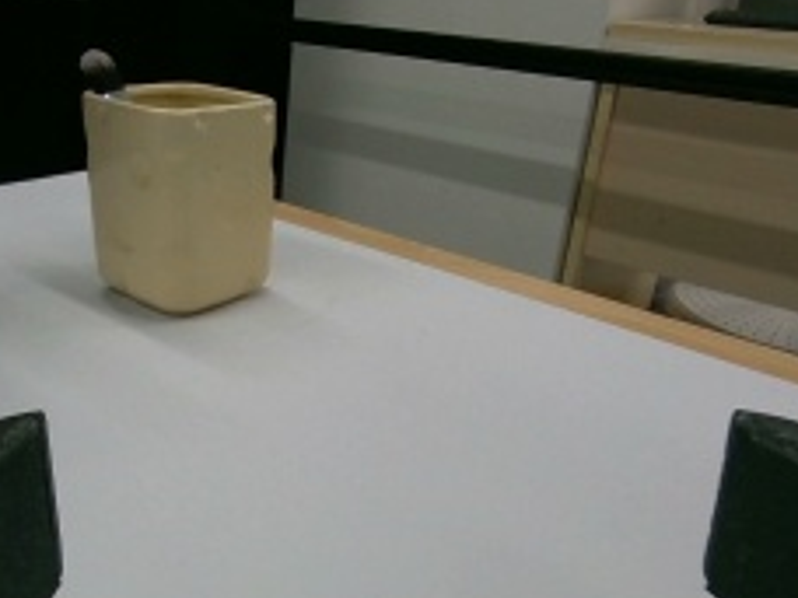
How wide do my fingers need to spread to hold the cup at (180, 138)?
(A) 5.6 cm (B) 9.7 cm (C) 16.7 cm
(B)
